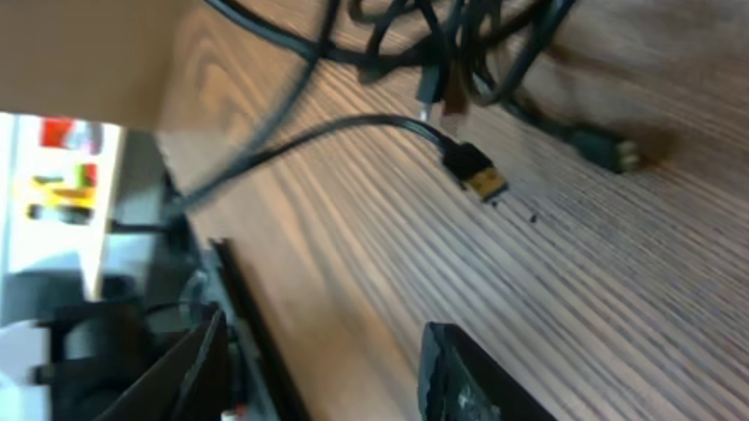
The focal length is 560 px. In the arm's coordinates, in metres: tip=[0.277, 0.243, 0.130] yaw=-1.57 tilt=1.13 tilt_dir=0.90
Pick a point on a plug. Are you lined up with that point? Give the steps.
Plug: at (604, 148)
Where the gripper would land if lowered vertically: (732, 304)
Error right in the image: about -0.035 m
Error up in the image: about 0.053 m
Image right, in the arm's axes = (cos(yaw), sin(yaw)) = (cos(-1.57), sin(-1.57)) = (0.001, -1.000)
Image up, in the arm's axes = (-sin(yaw), cos(yaw)) = (1.000, 0.001)
Move = error right * image right + error up * image up = -0.035 * (0.001, -1.000) + 0.053 * (1.000, 0.001) = (0.053, 0.035) m
New position = tip + move = (0.277, 0.243) + (0.053, 0.035) = (0.330, 0.278) m
Length of the move = sqrt(0.053^2 + 0.035^2) = 0.064 m
Lined up (within 0.02 m)? 0.064 >= 0.02, so no
